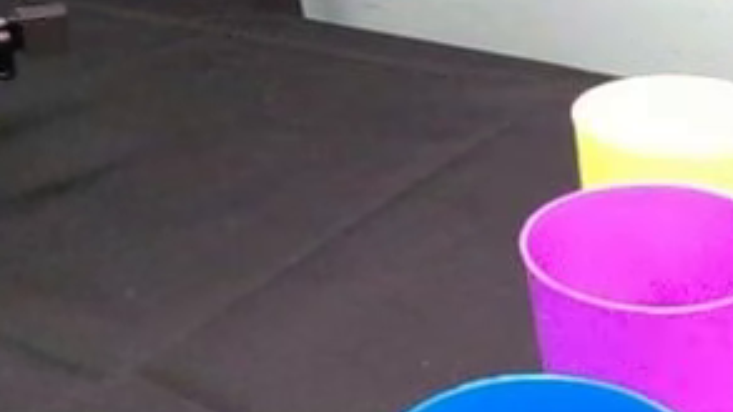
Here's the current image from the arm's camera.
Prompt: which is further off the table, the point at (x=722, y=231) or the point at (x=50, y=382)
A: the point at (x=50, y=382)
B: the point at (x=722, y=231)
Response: B: the point at (x=722, y=231)

